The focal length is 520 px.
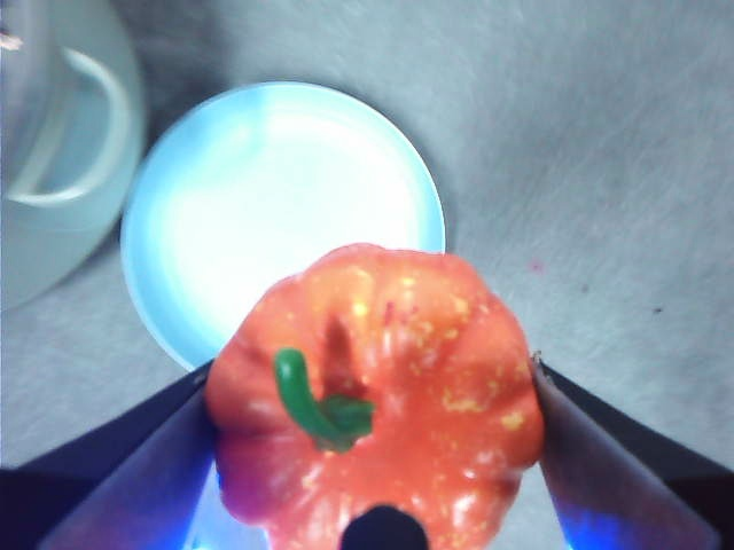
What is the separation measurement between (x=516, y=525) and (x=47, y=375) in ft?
1.08

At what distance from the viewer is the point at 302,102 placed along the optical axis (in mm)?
336

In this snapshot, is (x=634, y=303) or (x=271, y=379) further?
(x=634, y=303)

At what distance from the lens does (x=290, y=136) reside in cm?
34.8

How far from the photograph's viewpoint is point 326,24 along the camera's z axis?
357 millimetres

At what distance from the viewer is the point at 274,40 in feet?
1.16

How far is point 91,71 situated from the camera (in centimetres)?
23.1

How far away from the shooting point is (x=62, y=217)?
0.26m

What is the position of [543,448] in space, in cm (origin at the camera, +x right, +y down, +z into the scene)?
(3.7, 3.9, 11.5)

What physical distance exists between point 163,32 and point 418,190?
20.2 centimetres

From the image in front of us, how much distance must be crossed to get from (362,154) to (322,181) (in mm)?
33

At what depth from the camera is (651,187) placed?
0.36 m

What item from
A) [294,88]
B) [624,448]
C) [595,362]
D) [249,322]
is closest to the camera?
[624,448]

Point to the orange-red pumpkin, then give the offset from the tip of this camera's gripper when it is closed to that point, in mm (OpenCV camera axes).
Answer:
[373,395], offset (0, -2, -35)

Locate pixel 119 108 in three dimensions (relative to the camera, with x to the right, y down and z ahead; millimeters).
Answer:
(-113, -73, 229)

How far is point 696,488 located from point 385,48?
1.125ft

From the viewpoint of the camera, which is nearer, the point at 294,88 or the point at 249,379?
the point at 249,379

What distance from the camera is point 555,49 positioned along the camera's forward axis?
362 mm
